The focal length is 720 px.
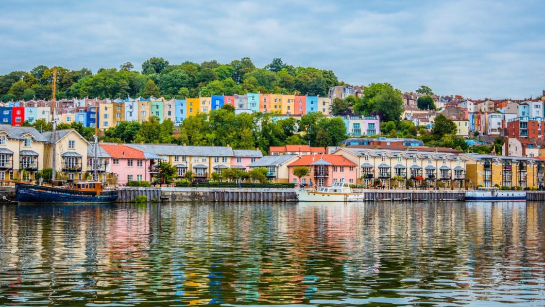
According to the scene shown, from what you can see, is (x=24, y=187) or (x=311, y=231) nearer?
(x=311, y=231)

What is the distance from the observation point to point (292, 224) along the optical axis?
47339 mm

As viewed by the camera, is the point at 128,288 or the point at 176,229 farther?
the point at 176,229

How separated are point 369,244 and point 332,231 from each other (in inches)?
322

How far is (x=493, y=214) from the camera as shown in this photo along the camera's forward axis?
65798mm

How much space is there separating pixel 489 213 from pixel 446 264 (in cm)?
4512

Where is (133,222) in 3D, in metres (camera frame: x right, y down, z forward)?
(-9.29, 4.57, 48.42)

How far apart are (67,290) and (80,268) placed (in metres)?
4.54

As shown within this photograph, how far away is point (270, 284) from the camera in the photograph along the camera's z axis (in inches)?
810

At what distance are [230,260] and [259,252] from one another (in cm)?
306

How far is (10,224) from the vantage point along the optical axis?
1724 inches

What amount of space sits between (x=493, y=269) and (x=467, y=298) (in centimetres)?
630

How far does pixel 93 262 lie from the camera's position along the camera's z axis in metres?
25.3

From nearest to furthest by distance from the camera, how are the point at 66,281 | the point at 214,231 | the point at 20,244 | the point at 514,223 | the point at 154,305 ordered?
the point at 154,305
the point at 66,281
the point at 20,244
the point at 214,231
the point at 514,223

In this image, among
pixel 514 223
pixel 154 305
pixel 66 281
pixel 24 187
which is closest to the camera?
pixel 154 305

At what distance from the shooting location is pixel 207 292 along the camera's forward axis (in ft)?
62.6

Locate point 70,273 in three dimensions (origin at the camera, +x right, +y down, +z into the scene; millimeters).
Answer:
(-6231, 3702, 22481)

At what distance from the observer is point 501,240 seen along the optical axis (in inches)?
1409

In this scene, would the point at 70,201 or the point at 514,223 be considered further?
the point at 70,201

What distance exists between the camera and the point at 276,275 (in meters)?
22.4

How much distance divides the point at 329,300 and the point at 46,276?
9099 mm

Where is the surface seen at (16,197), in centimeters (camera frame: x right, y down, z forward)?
(-2444, 423, 6973)

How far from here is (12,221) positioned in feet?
153
